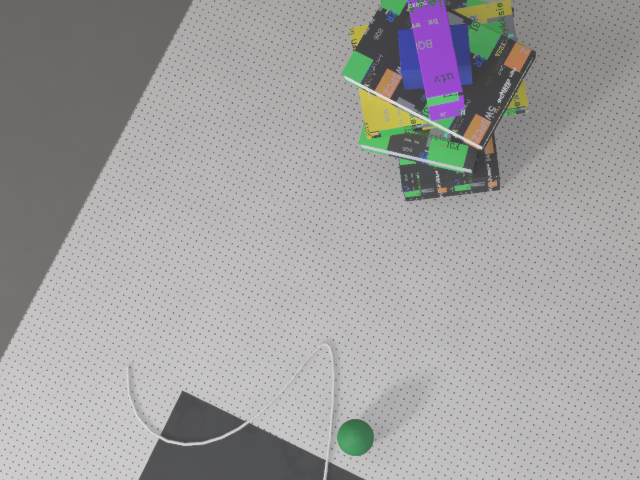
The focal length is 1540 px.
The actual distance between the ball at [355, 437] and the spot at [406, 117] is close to 1.2 ft.
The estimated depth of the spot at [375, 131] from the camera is 5.7 ft.
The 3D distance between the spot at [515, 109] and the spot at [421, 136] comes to 0.4 ft.
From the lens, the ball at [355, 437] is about 5.8 ft away.
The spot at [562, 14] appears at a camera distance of 6.1 ft.
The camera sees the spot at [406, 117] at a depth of 5.7 ft.
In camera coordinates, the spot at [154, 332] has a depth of 6.1 ft.
